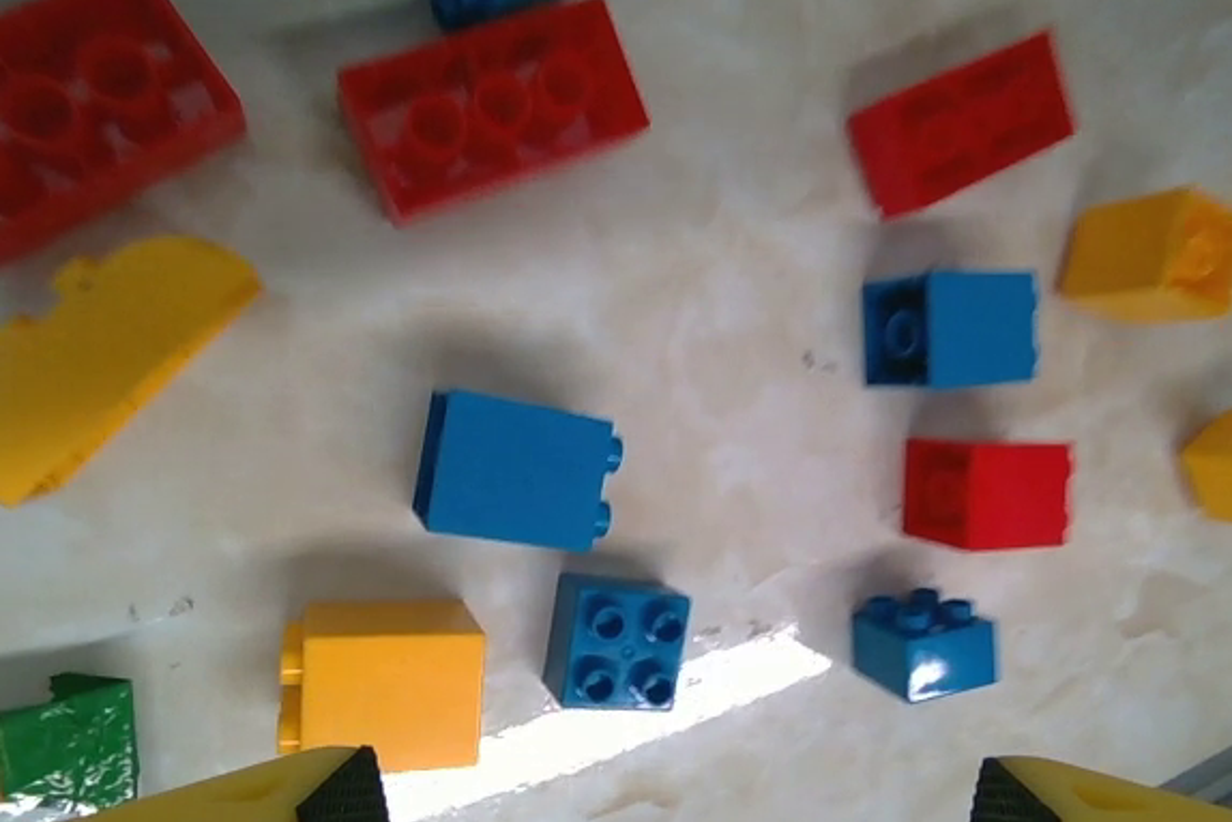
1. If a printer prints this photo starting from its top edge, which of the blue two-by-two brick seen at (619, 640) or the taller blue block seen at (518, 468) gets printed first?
The taller blue block
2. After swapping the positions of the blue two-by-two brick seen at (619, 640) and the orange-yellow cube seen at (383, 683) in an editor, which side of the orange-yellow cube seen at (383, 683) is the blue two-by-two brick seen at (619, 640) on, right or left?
Left
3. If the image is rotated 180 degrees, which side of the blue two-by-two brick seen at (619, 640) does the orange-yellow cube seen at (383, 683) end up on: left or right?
Right
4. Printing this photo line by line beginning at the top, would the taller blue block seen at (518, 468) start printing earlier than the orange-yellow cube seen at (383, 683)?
Yes
